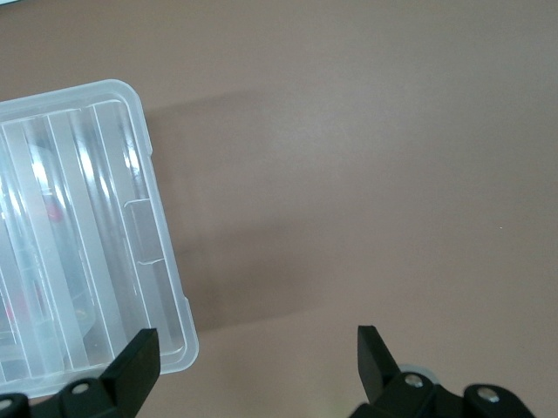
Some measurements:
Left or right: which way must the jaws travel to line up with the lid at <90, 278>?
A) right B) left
B)
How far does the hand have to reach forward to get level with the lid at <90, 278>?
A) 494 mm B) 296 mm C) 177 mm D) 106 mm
B)
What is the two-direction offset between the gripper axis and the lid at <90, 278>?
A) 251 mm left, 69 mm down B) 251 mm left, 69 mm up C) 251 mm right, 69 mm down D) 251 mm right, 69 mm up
A)
